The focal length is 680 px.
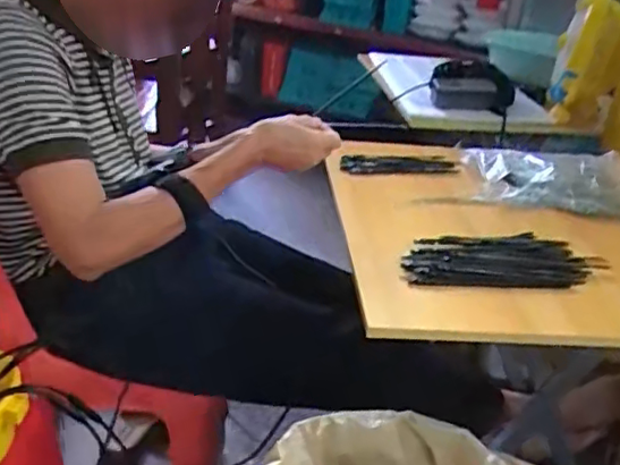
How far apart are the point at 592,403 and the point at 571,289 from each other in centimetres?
60.5

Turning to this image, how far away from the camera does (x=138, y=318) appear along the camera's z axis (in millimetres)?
1168

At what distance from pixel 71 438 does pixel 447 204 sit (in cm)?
80.6

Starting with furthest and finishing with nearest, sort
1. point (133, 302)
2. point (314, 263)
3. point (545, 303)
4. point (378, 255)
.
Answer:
point (314, 263), point (133, 302), point (378, 255), point (545, 303)

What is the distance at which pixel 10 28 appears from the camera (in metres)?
1.133

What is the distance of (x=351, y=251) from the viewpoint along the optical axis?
89.8 cm

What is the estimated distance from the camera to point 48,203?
95.8 centimetres

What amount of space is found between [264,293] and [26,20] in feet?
1.912

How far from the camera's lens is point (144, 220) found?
80.4 centimetres

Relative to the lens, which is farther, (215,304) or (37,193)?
(215,304)

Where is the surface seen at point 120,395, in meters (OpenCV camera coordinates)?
(-0.293, 0.252, 1.060)

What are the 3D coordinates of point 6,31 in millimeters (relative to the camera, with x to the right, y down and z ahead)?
(-515, -341, 1162)

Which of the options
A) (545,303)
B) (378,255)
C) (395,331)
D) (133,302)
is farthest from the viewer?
(133,302)

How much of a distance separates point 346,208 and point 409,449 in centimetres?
39.4

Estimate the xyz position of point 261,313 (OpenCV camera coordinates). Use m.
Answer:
(-0.086, 0.143, 1.206)

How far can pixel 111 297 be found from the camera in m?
1.148

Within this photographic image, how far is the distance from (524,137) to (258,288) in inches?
38.09

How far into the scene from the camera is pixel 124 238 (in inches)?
32.12

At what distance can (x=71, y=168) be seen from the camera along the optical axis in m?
0.898

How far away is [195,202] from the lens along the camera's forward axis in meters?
1.029

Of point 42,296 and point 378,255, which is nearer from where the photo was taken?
point 378,255

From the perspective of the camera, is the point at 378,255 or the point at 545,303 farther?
the point at 378,255

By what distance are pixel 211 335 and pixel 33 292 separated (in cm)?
29.9
